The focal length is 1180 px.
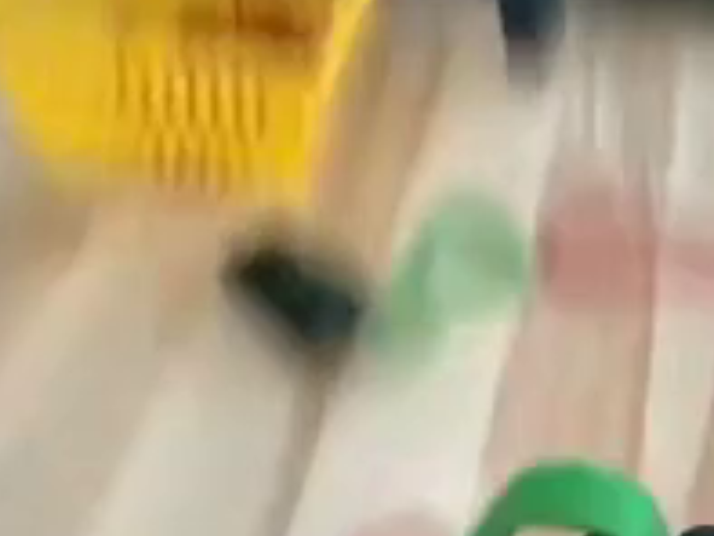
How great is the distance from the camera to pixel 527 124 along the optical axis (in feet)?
1.421

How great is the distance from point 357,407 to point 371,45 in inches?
7.34

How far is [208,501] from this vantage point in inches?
12.07

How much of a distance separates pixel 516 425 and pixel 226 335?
3.46 inches

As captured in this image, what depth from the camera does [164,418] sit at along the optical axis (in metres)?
0.328

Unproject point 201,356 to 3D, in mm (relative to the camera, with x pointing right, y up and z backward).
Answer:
(-42, -26, -345)

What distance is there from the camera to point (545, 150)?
0.422 m

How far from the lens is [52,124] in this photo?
0.398 m

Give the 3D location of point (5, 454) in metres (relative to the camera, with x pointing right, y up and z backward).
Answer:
(-0.088, -0.049, -0.318)

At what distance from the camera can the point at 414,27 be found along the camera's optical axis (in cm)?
48.3

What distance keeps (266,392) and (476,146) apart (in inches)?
5.32

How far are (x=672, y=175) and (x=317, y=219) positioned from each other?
0.415 feet

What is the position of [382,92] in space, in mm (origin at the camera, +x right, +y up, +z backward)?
(11, 64, -447)

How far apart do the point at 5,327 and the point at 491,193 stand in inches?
6.20

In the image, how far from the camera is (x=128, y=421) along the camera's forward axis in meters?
0.327

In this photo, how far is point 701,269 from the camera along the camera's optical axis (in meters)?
0.376

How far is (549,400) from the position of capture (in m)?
0.333

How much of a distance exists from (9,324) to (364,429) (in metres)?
0.106

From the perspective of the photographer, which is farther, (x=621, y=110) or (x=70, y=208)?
(x=621, y=110)
